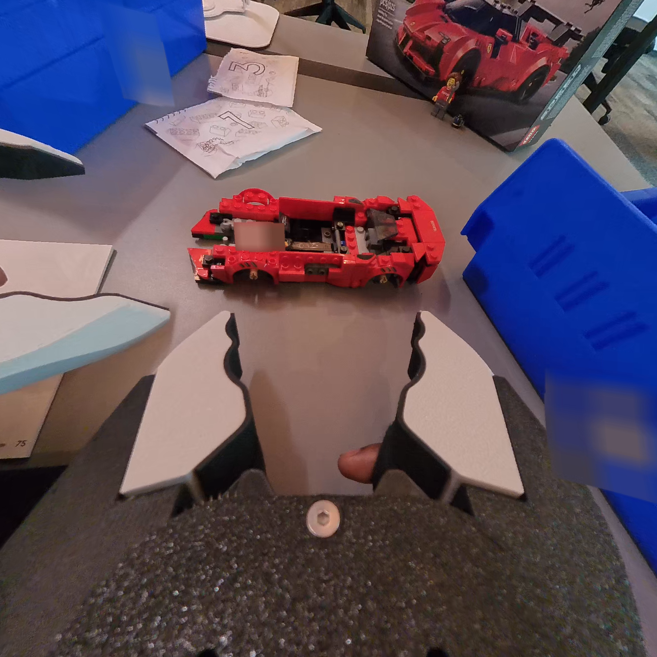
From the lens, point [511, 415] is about 2.9 inches away.
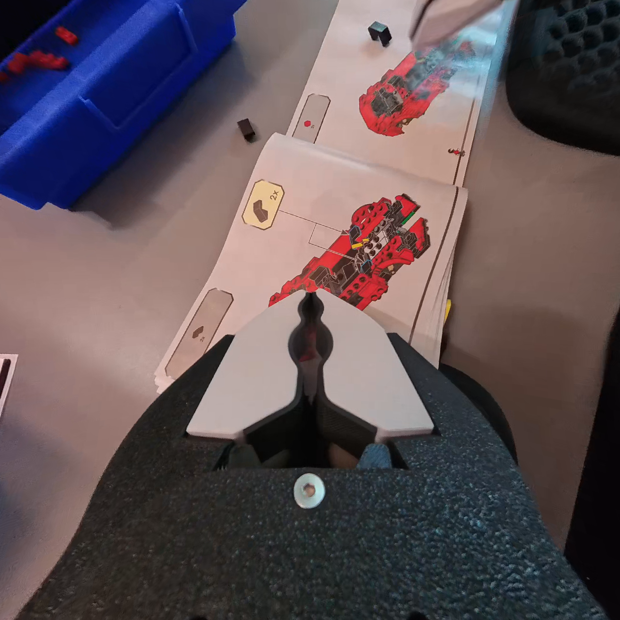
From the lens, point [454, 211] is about 6.3 inches away.
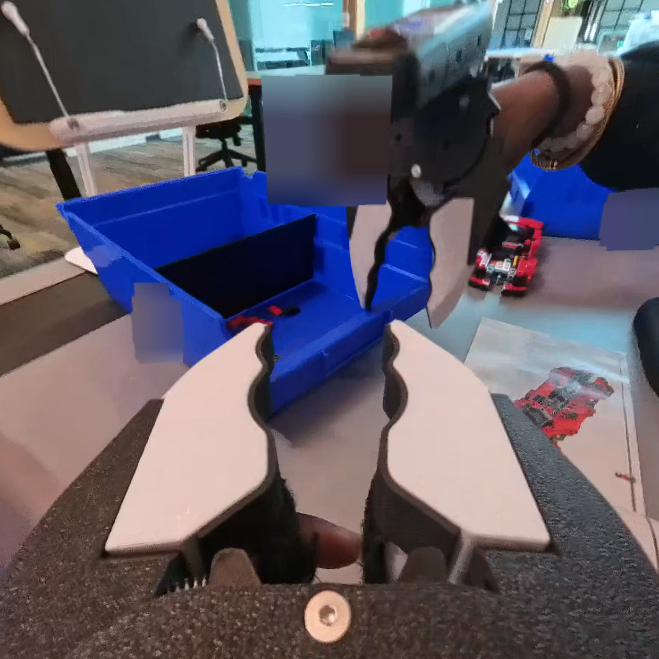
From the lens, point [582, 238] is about 21.9 inches away.
